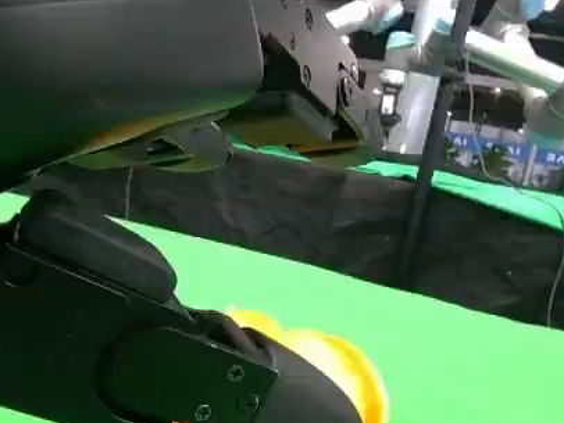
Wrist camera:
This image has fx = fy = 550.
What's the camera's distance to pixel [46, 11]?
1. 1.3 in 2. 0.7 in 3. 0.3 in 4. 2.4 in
4
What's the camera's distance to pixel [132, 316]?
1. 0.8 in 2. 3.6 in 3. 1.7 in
2
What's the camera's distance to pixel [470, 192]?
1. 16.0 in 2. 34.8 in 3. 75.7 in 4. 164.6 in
2
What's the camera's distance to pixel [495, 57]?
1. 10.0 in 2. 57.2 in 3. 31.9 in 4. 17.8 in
2
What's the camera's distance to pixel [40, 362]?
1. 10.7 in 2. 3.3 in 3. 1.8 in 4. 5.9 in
2
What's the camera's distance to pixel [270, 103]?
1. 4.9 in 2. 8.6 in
1
